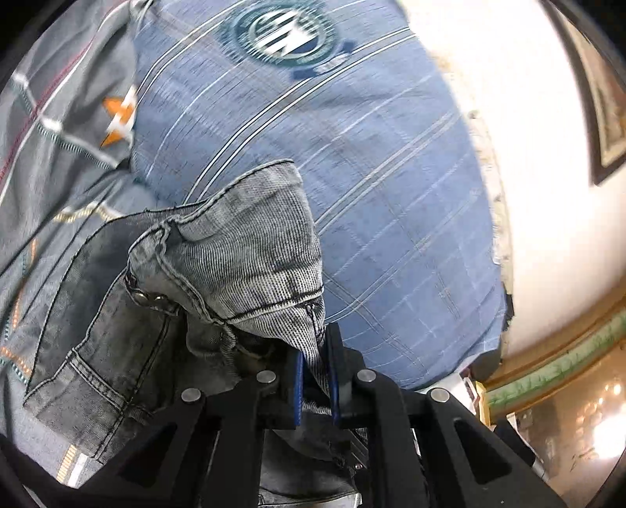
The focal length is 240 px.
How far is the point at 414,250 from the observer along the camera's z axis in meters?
0.40

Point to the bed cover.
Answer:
[51,117]

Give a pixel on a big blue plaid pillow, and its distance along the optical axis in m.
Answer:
(371, 176), 0.314 m

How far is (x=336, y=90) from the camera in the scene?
9.55 inches

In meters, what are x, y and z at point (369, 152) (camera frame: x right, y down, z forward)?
(0.078, -0.159, 0.295)

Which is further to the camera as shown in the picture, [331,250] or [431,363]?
[431,363]

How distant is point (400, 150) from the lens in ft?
0.99

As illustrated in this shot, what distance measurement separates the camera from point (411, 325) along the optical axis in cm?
52.0

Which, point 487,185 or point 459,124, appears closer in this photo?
point 459,124

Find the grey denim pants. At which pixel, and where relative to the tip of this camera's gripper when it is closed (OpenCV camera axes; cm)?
(235, 254), offset (-3.2, -4.1, -3.2)

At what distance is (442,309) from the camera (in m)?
0.51

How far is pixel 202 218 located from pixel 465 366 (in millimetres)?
1005

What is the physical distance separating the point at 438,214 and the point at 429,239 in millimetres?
48

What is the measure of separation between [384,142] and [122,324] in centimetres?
37.4

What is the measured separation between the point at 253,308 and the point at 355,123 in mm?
282

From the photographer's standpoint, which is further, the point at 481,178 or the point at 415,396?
the point at 481,178

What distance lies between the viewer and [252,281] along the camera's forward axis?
3.82 inches

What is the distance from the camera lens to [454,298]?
1.657 ft

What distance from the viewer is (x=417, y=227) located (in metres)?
0.37

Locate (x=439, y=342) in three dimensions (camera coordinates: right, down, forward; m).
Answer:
(0.362, 0.211, 0.596)

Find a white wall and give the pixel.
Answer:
(547, 176)
